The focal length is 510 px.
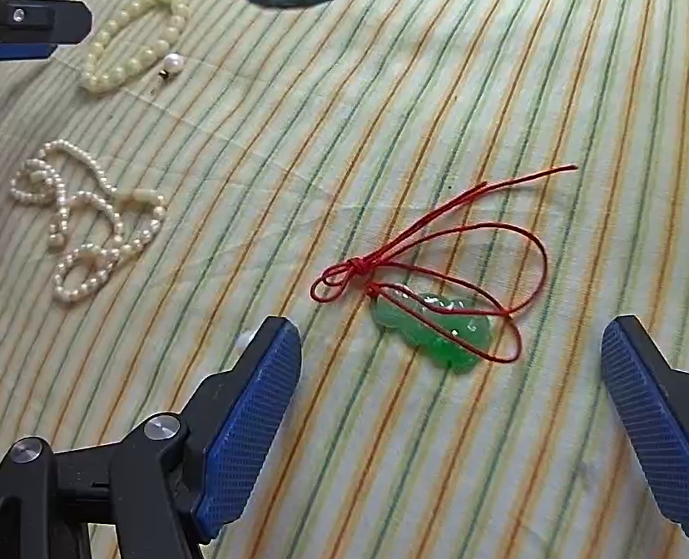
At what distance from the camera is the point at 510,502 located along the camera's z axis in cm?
10.7

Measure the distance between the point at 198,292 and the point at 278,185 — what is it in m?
0.04

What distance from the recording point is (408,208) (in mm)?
140

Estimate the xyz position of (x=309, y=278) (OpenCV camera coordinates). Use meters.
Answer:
(-0.009, 0.000, 0.140)

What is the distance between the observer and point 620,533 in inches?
3.81

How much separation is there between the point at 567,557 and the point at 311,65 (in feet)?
0.56

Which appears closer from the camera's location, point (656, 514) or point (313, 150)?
point (656, 514)

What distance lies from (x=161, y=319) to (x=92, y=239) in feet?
0.15

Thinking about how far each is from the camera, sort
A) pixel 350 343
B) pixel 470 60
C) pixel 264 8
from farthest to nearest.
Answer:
pixel 264 8 > pixel 470 60 > pixel 350 343

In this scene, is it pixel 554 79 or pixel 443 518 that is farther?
pixel 554 79

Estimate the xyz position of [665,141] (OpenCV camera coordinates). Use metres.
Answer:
(0.094, -0.039, 0.126)

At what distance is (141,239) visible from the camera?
15.9 centimetres

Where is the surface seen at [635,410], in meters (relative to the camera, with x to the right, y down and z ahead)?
(0.054, 0.027, 0.085)

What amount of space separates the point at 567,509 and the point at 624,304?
0.05 metres

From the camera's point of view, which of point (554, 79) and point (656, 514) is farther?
point (554, 79)

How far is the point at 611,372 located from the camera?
10.2 cm

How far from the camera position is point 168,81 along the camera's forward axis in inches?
7.31

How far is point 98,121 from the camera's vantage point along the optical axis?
188mm

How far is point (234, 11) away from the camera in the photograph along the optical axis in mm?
193

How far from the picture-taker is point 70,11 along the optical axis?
0.17 meters

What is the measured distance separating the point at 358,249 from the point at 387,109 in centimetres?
4.8

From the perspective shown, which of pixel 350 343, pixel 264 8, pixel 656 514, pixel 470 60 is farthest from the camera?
pixel 264 8
